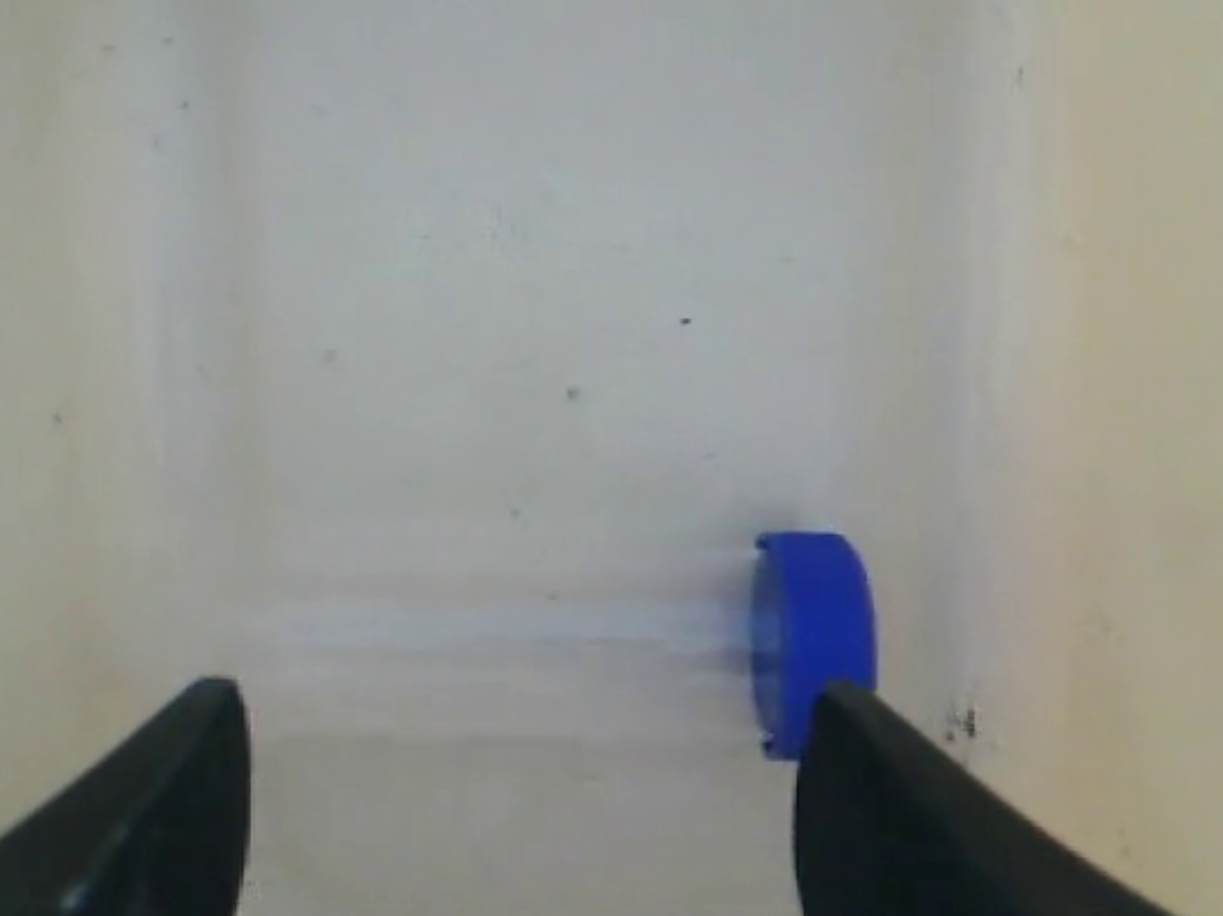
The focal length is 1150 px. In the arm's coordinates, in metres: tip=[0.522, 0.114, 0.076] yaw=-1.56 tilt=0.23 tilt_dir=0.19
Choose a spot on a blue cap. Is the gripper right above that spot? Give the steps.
Blue cap: at (811, 598)
Spot straight below the gripper: (546, 598)
Gap right in the picture ≈ 0.038 m
Gap up in the picture ≈ 0.007 m
Picture right, in the arm's axes = (cos(yaw), sin(yaw)) = (cos(-1.56), sin(-1.56)) = (0.011, -1.000)
Picture up, in the arm's axes = (-sin(yaw), cos(yaw)) = (1.000, 0.011)
Move = gap right * picture right + gap up * picture up = 0.038 * (0.011, -1.000) + 0.007 * (1.000, 0.011) = (0.007, -0.038) m
New position = tip + move = (0.522, 0.114) + (0.007, -0.038) = (0.529, 0.076) m
Length of the move = sqrt(0.007^2 + (-0.038)^2) = 0.039 m
Lined up (within 0.02 m)? 0.039 >= 0.02, so no
